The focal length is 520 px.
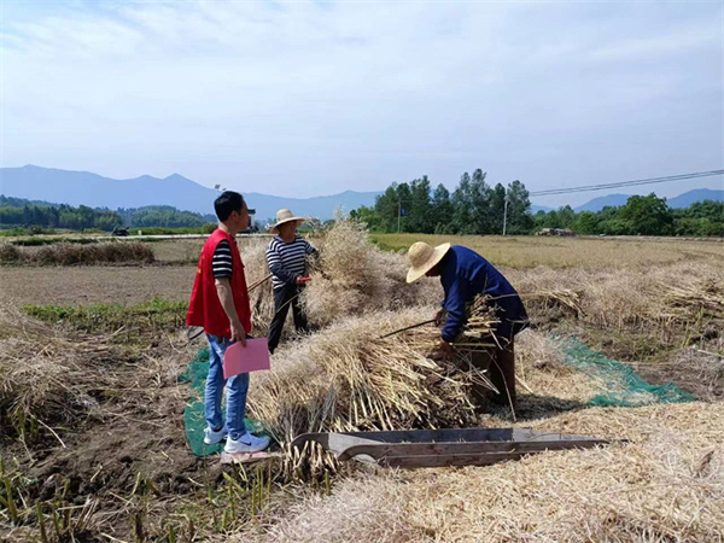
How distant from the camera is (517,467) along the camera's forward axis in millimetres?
2807

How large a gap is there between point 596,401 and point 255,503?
118 inches

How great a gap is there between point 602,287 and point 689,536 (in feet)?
23.6

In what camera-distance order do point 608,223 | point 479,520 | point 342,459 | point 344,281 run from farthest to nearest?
point 608,223 > point 344,281 > point 342,459 > point 479,520

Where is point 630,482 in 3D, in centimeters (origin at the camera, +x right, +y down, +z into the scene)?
(122, 96, 235)

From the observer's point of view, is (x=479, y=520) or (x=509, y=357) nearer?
(x=479, y=520)

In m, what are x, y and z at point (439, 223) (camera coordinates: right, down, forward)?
(8.32, -5.10, 55.19)

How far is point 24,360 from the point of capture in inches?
166

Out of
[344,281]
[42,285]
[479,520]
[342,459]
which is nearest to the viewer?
[479,520]

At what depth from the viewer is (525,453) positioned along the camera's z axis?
3.01 m

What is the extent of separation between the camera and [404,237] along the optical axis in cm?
2497

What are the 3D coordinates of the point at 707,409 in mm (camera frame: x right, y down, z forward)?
(2340, 935, 3494)

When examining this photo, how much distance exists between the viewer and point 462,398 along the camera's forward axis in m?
3.78

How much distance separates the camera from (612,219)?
5550 centimetres

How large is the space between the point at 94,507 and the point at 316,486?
1219 millimetres

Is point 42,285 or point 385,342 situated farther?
point 42,285

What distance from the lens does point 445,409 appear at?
149 inches

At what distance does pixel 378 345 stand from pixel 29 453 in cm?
248

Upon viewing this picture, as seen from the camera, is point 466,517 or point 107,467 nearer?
point 466,517

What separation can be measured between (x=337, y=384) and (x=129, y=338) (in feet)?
12.7

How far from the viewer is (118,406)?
4.27m

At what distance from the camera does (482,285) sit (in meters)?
3.92

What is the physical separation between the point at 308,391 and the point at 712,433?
99.8 inches
